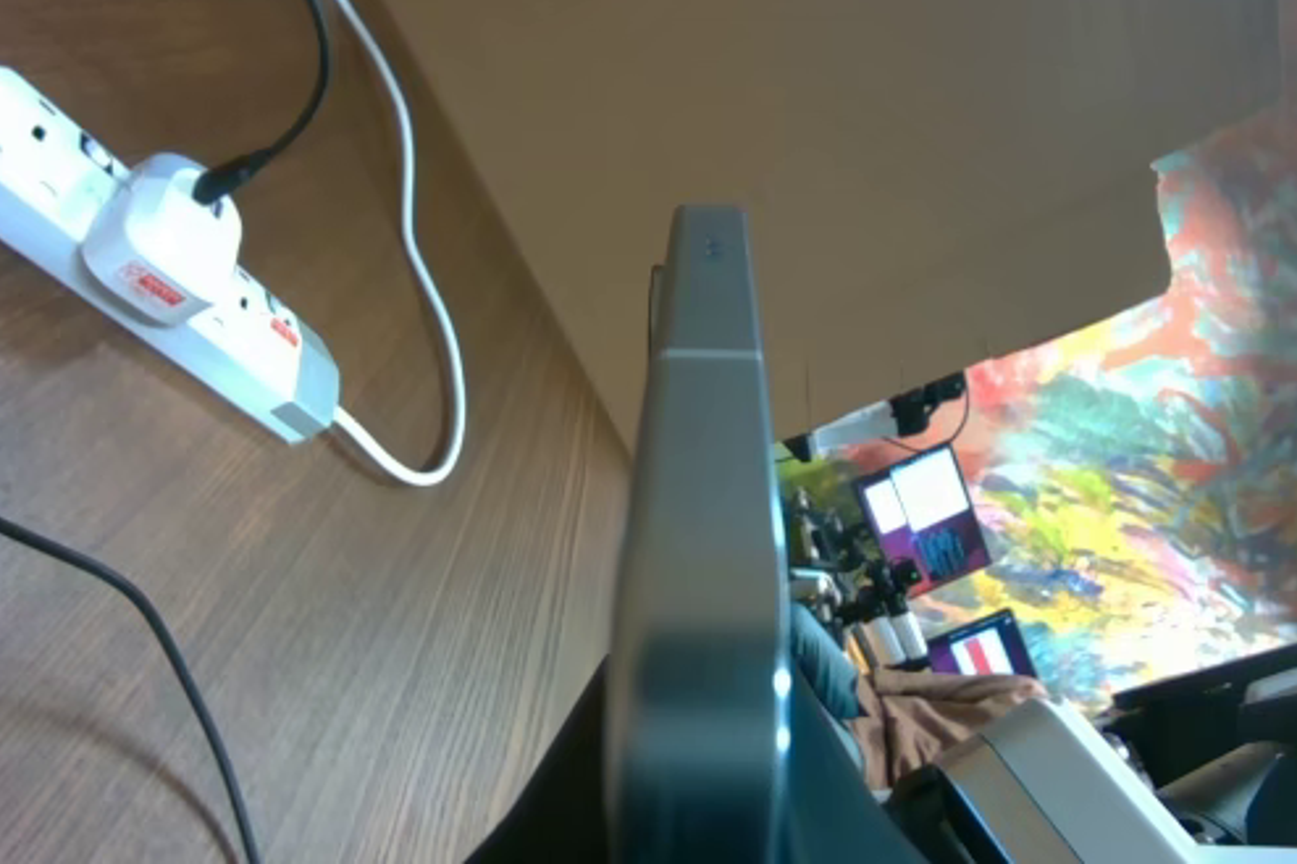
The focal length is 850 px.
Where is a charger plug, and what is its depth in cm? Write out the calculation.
Position in the image: (161, 245)
Opposite edges: (127, 304), (205, 205)
Apparent size = sqrt((205 - 127)^2 + (304 - 205)^2) = 126 px
Actual size ≈ 5.0 cm
Depth = focal length * actual size / apparent size = 850 * 5.0 / 126 = 33.7 cm
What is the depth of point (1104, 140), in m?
0.89
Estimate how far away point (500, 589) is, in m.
0.61
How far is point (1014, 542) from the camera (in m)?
2.96
